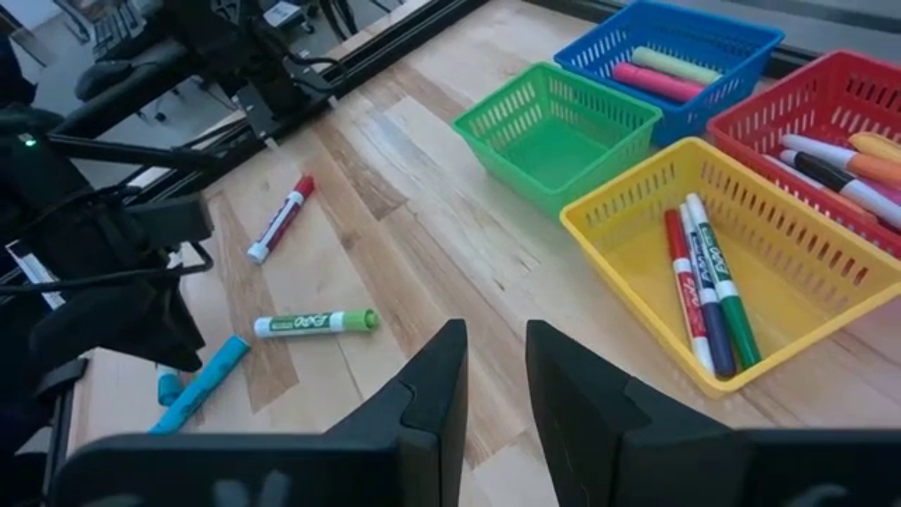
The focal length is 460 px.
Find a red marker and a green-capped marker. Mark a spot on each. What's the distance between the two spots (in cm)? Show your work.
Red marker: at (279, 217), depth ≈ 50.9 cm
Green-capped marker: at (317, 323), depth ≈ 39.0 cm
Gap across the image ≈ 12.7 cm
Depth gap = 50.9 - 39.0 = 11.9 cm
Distance = √(gap across the image² + depth gap²) = √(12.7² + 11.9²) = 17.4 cm
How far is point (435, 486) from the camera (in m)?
0.057
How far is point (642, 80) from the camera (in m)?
0.437
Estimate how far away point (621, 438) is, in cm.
5.9
